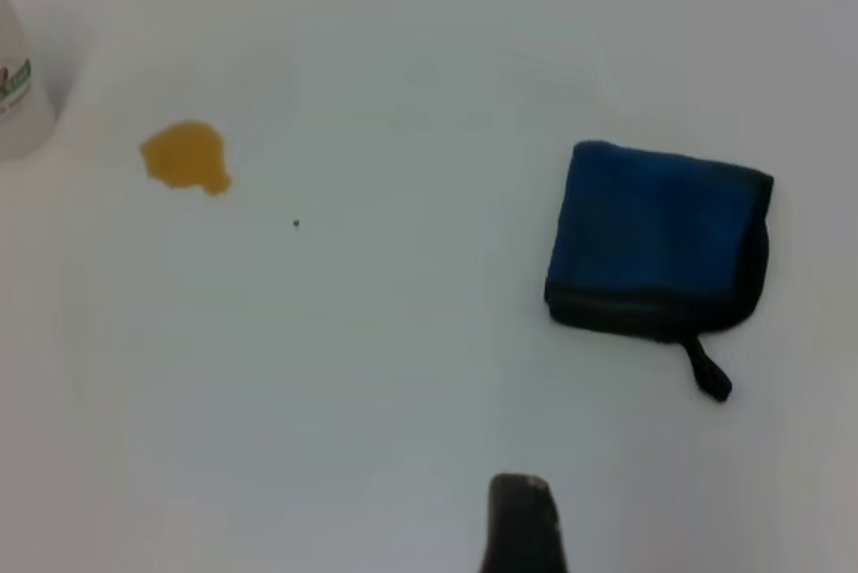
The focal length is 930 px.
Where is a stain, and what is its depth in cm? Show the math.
Pixel: (188, 157)
Edges: (145, 169), (223, 153)
Apparent size = sqrt((223 - 145)^2 + (169 - 153)^2) = 80 px
Actual size: about 5.0 cm
Distance from the camera = focal length * actual size / apparent size = 930 * 5.0 / 80 = 58.1 cm
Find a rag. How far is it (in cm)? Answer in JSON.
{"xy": [656, 243], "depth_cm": 52.0}
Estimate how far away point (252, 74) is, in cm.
62.3
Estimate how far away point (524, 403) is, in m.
0.504
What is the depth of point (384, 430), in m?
0.503
